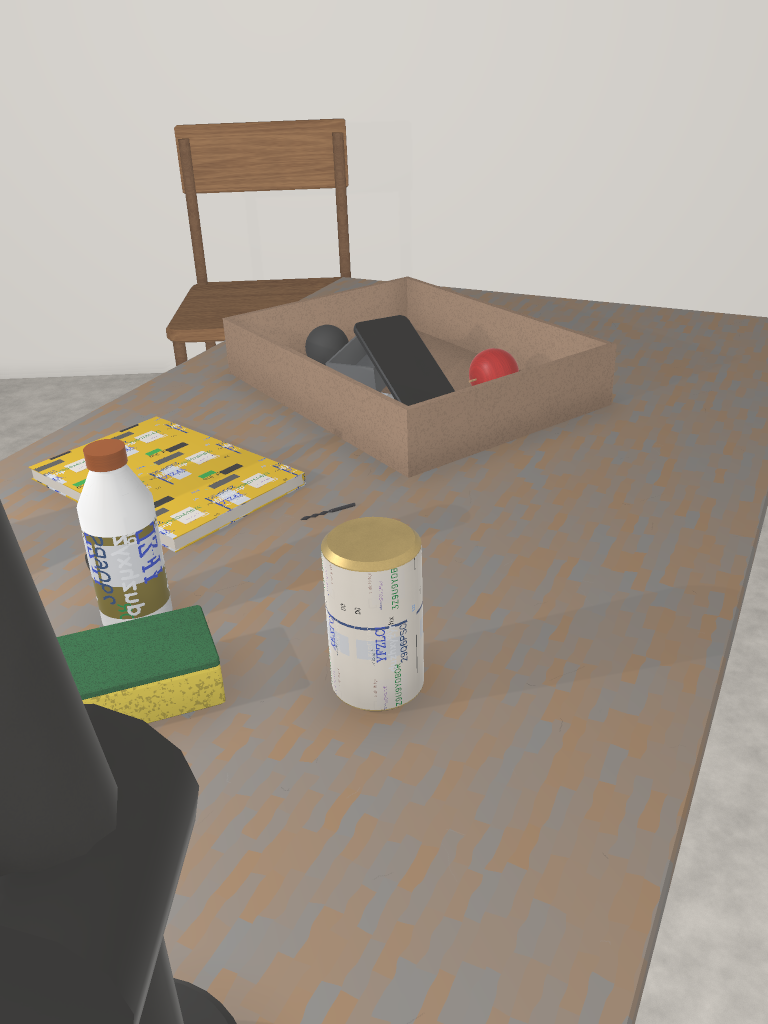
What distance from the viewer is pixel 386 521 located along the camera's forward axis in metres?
0.625

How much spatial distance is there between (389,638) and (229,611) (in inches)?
7.65

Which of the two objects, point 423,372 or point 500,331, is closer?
point 423,372

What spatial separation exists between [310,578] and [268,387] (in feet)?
1.404

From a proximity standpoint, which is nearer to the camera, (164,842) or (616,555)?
(164,842)

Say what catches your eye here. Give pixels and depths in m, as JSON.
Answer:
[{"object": "bottle", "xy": [121, 537], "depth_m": 0.687}, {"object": "book", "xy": [183, 478], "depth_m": 0.934}]

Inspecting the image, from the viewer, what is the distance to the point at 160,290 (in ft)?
10.046

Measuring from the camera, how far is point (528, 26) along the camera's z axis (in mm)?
2703

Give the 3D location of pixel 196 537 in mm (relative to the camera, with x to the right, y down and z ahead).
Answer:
(-173, 23, 852)

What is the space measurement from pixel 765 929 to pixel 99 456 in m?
1.092

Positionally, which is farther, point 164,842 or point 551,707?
point 551,707

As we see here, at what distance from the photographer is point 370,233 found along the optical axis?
9.786 feet

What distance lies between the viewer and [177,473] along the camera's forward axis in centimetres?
94.4

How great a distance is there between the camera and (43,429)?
280.4cm

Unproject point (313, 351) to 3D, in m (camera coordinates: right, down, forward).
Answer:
(-0.091, -0.208, 1.197)

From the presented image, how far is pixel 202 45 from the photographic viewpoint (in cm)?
271.4

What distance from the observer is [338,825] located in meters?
0.553

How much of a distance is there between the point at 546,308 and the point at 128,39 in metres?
1.930
